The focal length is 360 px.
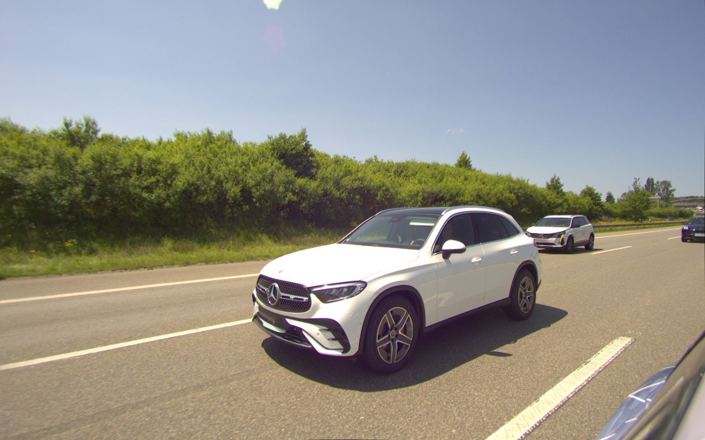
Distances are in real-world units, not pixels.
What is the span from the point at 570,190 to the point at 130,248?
74.0 m

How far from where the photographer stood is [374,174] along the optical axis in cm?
3685

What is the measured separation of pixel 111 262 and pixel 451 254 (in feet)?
35.9

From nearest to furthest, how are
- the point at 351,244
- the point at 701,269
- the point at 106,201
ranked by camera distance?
1. the point at 351,244
2. the point at 701,269
3. the point at 106,201

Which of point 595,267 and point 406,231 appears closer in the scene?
point 406,231

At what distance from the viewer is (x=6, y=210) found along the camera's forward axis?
559 inches

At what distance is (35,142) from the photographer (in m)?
17.3

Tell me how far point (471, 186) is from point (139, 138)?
31.1 meters

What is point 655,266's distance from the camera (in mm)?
11164

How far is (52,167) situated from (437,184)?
1176 inches

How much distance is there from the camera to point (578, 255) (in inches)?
559

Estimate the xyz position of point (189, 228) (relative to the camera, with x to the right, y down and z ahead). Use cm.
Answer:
(-856, 65, 1973)

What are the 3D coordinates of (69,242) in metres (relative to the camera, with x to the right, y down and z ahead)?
(-11.31, 1.05, 14.82)

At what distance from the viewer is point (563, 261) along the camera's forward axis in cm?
1198

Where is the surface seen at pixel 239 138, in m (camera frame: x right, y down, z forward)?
(-7.84, -5.35, 26.28)

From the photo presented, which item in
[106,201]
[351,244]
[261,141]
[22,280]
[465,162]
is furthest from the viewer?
[465,162]

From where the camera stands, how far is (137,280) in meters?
8.52

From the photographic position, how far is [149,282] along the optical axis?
8238 millimetres

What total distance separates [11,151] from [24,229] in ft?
10.5

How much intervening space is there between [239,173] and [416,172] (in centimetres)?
2187

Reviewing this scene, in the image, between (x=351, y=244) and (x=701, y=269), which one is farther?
(x=701, y=269)

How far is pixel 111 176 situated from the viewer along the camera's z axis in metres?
17.5

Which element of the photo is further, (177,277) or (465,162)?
(465,162)
